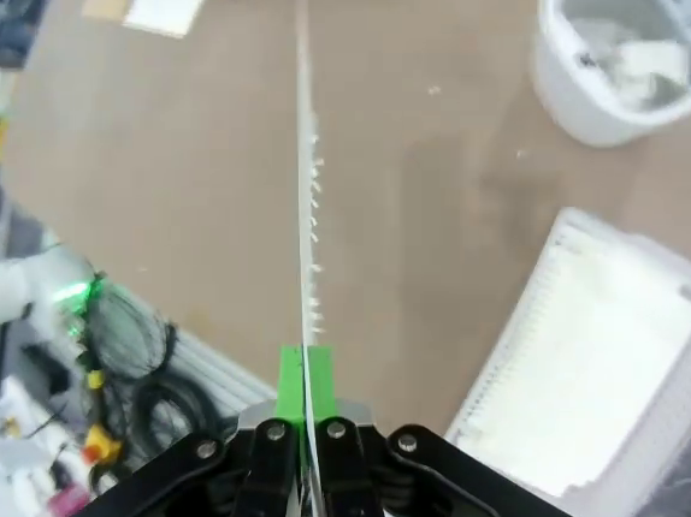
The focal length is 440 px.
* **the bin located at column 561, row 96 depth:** 30.9 cm
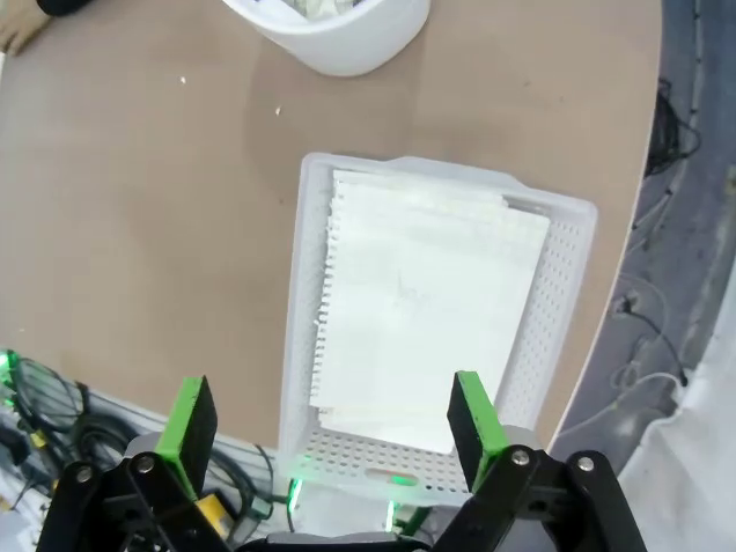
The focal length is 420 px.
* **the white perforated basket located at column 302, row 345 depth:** 35.5 cm
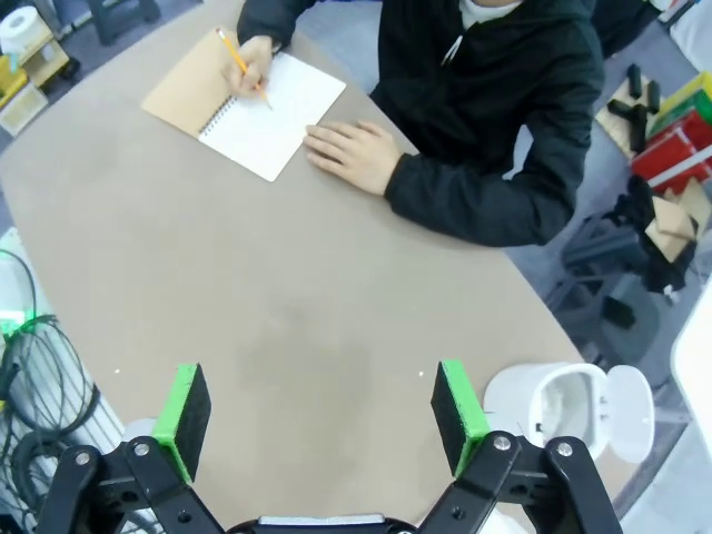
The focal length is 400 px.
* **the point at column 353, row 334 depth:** 54.0 cm
